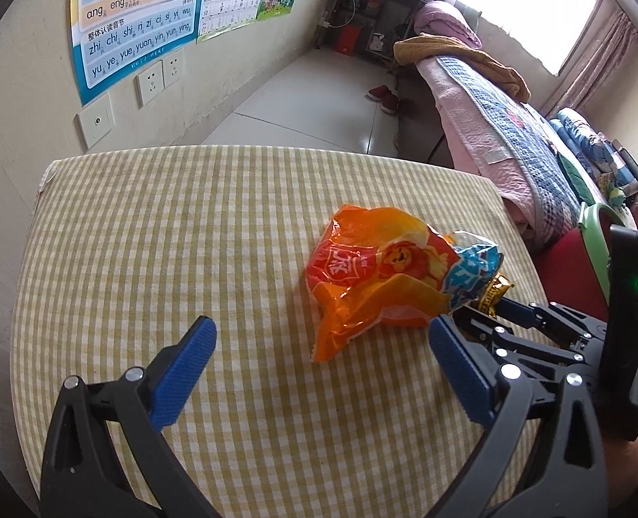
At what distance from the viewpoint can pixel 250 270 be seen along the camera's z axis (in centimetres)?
16.7

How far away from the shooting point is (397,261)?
0.152m

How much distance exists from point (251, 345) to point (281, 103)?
3.867 ft

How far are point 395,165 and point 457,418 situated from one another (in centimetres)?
24.9

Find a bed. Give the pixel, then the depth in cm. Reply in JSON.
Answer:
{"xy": [496, 117], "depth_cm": 42.2}

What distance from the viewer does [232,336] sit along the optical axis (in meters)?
0.144

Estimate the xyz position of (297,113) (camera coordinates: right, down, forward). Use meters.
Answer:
(-0.098, -0.642, 1.030)

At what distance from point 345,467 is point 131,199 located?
0.240 metres

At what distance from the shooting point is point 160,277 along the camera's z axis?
0.481 ft

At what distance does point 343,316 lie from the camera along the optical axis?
137mm

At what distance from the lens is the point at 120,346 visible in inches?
4.67

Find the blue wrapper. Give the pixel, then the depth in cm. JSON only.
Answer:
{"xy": [471, 266], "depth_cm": 13.6}

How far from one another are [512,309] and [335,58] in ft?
6.751

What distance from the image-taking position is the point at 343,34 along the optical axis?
4.956 feet

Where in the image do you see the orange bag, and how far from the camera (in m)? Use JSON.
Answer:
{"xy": [377, 274], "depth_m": 0.149}

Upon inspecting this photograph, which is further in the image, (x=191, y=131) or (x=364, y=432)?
(x=191, y=131)

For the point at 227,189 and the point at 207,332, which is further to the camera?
the point at 227,189

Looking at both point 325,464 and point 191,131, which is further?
point 191,131

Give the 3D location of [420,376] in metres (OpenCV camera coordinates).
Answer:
(0.070, 0.083, 0.161)

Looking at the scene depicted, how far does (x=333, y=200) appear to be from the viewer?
0.214 meters
